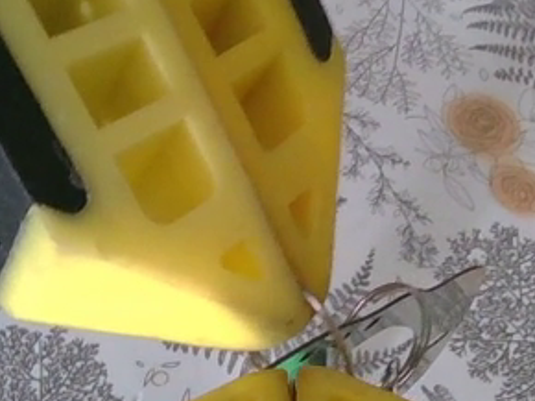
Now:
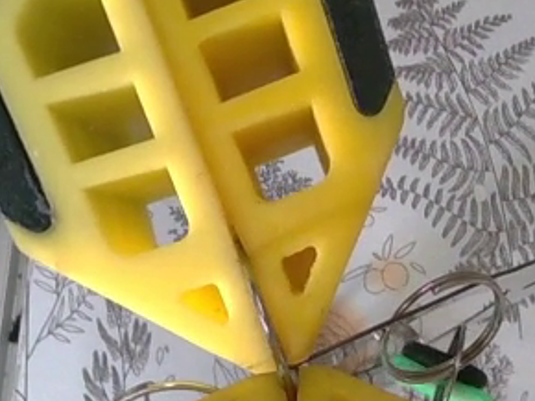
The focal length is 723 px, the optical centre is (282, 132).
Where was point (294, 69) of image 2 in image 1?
moved
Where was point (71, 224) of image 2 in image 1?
moved
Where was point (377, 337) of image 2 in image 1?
out of view
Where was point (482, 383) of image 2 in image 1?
out of view
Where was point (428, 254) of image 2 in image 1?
out of view
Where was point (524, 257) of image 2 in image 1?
hidden
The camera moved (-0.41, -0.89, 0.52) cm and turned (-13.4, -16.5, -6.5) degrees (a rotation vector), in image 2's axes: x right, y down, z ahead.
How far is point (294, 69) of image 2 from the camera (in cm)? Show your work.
Match in image 1: it moved, so can't triangulate
Estimated depth ~ 9.2 cm
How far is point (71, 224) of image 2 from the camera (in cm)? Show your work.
Match in image 1: it moved, so can't triangulate
Estimated depth ~ 8.8 cm
